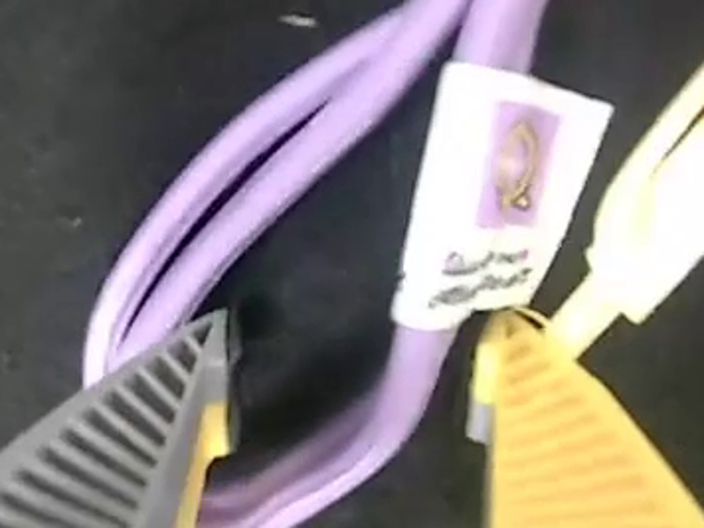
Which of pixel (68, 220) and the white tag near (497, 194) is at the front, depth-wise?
the white tag near (497, 194)
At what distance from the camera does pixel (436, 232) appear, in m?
about 0.124 m
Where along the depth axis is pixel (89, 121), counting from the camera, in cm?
about 15.2 cm
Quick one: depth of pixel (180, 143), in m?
about 0.150 m
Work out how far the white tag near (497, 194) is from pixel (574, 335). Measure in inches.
about 1.3 in
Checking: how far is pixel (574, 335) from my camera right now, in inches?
about 5.8 in
